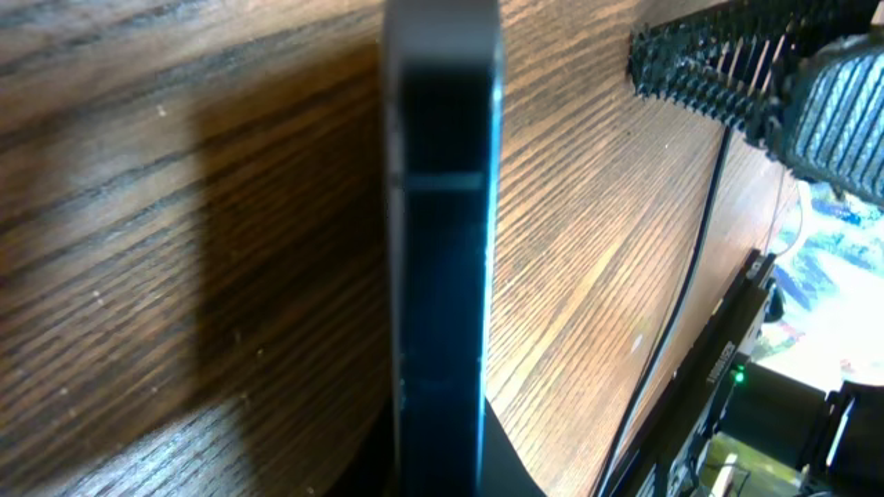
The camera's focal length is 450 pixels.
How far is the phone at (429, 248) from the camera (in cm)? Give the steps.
Actual size ~ 1.1 cm
Edges: (388, 248), (492, 248)
Apparent size = 492 - 388 = 104 px
Distance = focal length * actual size / apparent size = 450 * 1.1 / 104 = 4.8 cm
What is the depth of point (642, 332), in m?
0.267
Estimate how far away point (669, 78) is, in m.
0.155
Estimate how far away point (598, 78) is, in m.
0.148
